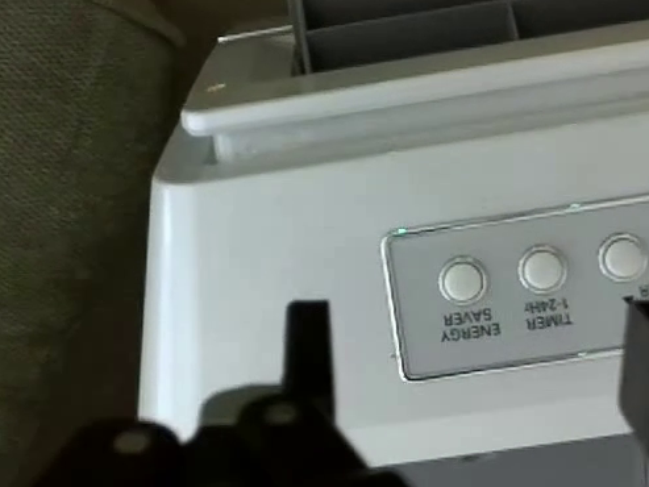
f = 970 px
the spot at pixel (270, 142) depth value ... 33.0 centimetres.
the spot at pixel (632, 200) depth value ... 30.7 centimetres.
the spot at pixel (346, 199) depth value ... 31.5 centimetres.
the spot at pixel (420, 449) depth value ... 31.6 centimetres.
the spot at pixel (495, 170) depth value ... 31.0 centimetres.
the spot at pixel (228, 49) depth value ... 43.6 centimetres.
